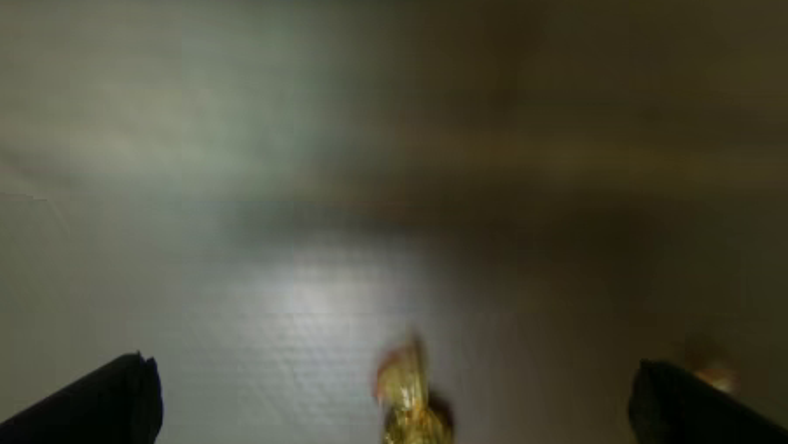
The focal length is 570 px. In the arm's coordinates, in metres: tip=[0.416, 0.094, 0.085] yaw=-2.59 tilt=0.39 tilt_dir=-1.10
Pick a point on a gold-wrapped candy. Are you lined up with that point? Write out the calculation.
Gold-wrapped candy: pixel (418, 430)
Where the gripper would land: (396, 248)
Offset right in the image ≈ 0.009 m
Offset up in the image ≈ -0.064 m
Image right, in the arm's axes = (cos(yaw), sin(yaw)) = (cos(-2.59), sin(-2.59)) = (-0.852, -0.524)
Image up, in the arm's axes = (-sin(yaw), cos(yaw)) = (0.524, -0.852)
Move = offset right × image right + offset up × image up = 0.009 × (-0.852, -0.524) + (-0.064) × (0.524, -0.852) = (-0.041, 0.050) m
Target = tip + move = (0.416, 0.094) + (-0.041, 0.050) = (0.375, 0.144) m
Length of the move = √((-0.041)² + 0.050²) = 0.065 m
Lined up (within 0.02 m)? 0.065 ≥ 0.02, so no
